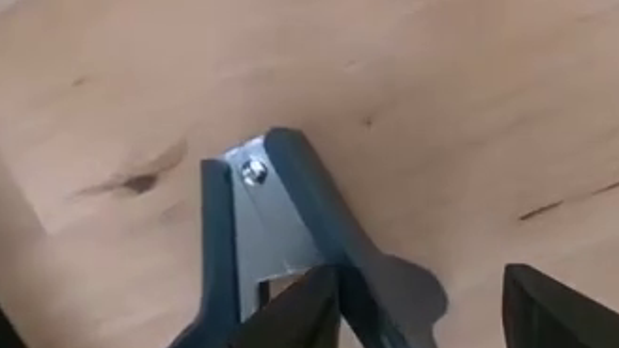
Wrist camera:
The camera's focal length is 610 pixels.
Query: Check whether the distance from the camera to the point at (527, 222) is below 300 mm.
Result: yes
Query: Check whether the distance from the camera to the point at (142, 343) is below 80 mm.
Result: no
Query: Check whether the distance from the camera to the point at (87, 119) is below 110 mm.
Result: no
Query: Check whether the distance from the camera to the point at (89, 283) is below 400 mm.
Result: yes
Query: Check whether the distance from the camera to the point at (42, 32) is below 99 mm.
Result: no
